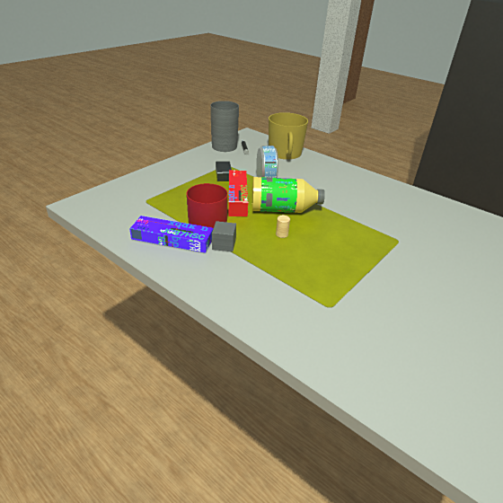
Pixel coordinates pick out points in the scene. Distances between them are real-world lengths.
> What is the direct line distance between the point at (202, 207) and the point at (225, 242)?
Approx. 0.081m
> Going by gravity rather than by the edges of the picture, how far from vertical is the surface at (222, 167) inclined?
Approx. 89 deg
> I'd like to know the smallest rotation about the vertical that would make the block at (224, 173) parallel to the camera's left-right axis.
Approx. 82 deg
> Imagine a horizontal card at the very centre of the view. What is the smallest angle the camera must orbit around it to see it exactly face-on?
Approx. 53 deg
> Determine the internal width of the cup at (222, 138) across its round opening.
Approx. 0.068m
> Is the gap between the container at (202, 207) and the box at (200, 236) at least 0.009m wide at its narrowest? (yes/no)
Yes
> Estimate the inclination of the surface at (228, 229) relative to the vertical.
Approx. 89 deg
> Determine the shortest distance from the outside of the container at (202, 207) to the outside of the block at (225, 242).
Approx. 0.023m
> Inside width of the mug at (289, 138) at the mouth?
Approx. 0.094m
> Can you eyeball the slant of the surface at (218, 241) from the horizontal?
Approx. 90 deg
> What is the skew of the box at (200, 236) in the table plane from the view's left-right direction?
Approx. 13 deg
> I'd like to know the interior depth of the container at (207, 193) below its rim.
Approx. 0.058m
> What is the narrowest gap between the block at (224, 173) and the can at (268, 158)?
Approx. 0.058m
